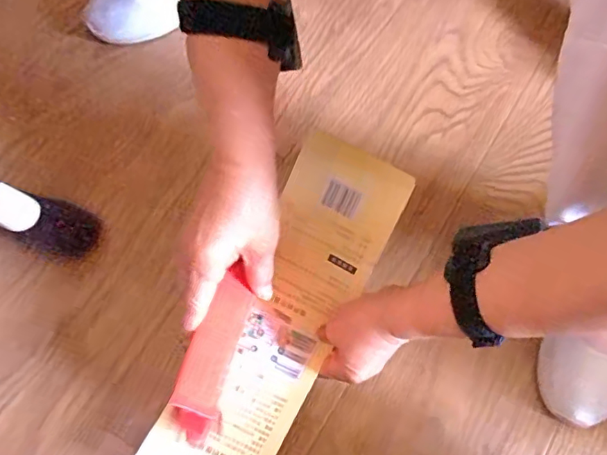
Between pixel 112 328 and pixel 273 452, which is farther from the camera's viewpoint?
pixel 112 328

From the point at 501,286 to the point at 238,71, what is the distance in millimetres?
225

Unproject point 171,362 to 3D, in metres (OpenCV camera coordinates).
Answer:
(-0.131, 0.137, 0.523)

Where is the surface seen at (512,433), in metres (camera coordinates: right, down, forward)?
(0.202, 0.199, 0.464)

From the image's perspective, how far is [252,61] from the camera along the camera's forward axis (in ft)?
1.18

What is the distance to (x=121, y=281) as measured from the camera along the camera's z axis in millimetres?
563

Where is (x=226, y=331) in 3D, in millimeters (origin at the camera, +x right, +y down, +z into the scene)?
(-60, 84, 412)

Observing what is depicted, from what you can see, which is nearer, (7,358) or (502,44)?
(7,358)

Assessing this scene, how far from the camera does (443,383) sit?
18.81 inches

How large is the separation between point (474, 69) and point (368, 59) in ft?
0.45

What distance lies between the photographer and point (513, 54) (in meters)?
0.67

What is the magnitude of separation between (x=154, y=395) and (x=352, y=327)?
225 millimetres

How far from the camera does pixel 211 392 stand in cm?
39.5

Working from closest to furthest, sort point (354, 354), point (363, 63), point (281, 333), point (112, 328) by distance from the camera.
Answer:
point (354, 354) < point (281, 333) < point (112, 328) < point (363, 63)

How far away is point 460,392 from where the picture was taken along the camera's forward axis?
1.559 feet

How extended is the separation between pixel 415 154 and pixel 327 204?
18.6cm

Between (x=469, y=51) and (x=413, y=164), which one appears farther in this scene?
(x=469, y=51)

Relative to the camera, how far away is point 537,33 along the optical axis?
0.68 metres

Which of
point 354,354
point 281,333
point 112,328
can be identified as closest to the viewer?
point 354,354

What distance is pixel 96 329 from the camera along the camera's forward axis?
1.780 ft

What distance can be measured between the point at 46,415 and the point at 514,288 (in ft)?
1.47

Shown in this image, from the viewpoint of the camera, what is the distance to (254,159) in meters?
0.38

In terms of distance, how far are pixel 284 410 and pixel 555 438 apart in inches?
10.29
